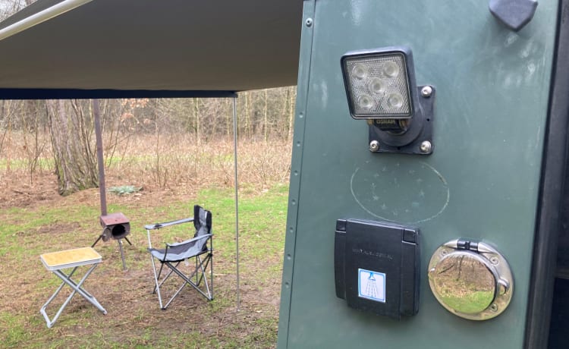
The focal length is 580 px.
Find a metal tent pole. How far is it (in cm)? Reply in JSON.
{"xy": [236, 186], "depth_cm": 503.5}
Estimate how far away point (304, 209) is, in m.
1.899
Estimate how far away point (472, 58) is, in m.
1.719
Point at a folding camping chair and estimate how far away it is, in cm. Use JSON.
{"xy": [185, 256], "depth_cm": 473.0}
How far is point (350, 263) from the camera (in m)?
1.822
